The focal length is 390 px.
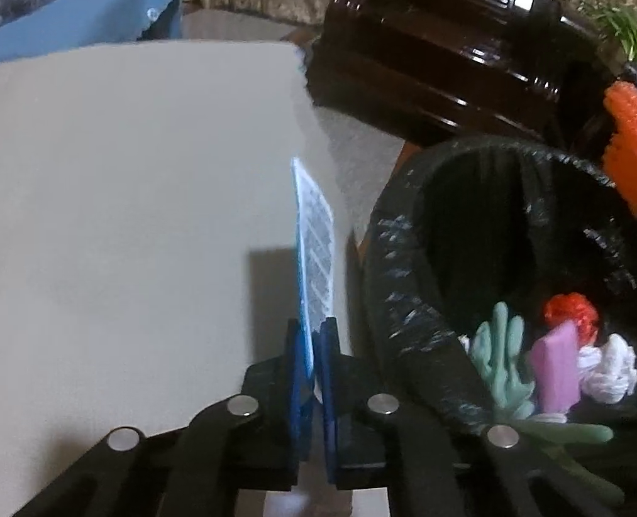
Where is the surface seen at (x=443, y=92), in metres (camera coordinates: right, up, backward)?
(0.378, 0.491, -1.033)

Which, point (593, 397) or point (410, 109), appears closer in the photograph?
point (593, 397)

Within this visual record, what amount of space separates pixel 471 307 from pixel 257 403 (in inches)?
10.77

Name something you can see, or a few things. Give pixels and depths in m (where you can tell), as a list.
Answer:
- green rubber glove [502,362]: 0.284 m
- crumpled white wad [609,365]: 0.255 m
- flattened white-and-blue tube [315,255]
- red crumpled wrapper [571,315]
- pink block [556,368]: 0.250 m

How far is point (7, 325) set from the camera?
0.479 ft

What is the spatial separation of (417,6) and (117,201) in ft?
5.108

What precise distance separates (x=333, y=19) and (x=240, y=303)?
1103 mm

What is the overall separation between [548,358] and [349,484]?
25.1 cm

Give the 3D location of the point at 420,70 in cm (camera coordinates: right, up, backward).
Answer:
(30.5, 55.2, -101.4)

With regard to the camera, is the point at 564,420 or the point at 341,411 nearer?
the point at 341,411

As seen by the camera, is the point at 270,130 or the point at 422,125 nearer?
the point at 270,130

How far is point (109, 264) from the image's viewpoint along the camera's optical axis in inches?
7.15

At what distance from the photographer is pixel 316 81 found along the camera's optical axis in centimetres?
117.4

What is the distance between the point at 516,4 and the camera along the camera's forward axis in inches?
44.86

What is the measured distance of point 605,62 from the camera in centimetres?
100.2

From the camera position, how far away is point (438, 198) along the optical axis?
0.243 m

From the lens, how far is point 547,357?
0.252 m

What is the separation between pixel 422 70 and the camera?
1.012 meters
